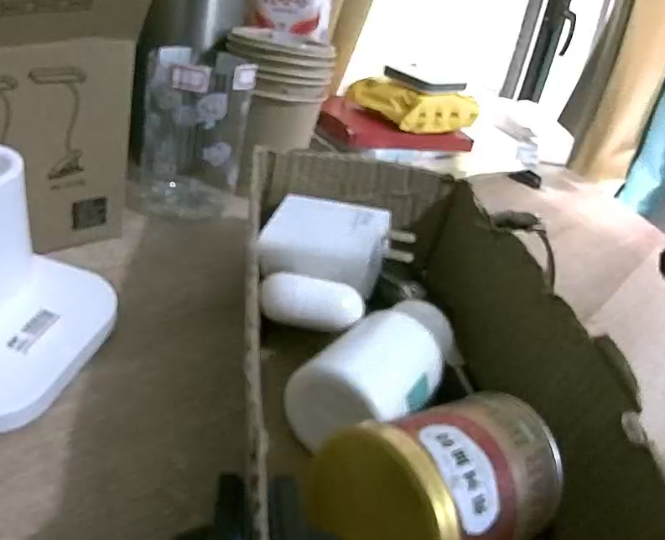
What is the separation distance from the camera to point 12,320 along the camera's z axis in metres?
0.185

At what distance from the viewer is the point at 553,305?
0.201 metres

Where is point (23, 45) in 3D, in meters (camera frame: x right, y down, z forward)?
(-0.134, -0.111, 0.190)

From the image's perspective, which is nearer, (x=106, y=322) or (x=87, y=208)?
(x=106, y=322)

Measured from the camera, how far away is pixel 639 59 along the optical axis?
0.994 metres

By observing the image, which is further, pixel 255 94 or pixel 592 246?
pixel 592 246

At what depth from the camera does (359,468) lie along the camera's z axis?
0.122m

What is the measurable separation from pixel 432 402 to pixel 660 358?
0.248 metres

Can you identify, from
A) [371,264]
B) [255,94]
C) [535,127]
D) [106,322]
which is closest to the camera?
[106,322]

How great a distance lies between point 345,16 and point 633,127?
91.0 cm

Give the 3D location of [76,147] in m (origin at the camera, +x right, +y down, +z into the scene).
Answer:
(-0.128, -0.069, 0.238)

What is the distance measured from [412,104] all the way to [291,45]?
0.641ft

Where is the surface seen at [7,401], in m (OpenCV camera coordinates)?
(-0.115, 0.044, 0.152)

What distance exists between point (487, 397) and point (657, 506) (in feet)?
0.223

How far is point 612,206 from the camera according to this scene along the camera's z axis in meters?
0.635

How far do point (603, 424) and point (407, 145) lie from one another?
0.373m

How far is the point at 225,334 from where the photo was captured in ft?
0.754

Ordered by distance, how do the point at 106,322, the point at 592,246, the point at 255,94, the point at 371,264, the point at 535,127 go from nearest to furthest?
the point at 106,322
the point at 371,264
the point at 255,94
the point at 592,246
the point at 535,127

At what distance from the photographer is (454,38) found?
3.782 feet

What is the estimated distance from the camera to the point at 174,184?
0.298 meters

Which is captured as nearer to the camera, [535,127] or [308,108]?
[308,108]

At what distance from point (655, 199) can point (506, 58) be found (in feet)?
1.664

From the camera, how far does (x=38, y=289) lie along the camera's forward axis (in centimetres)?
20.6
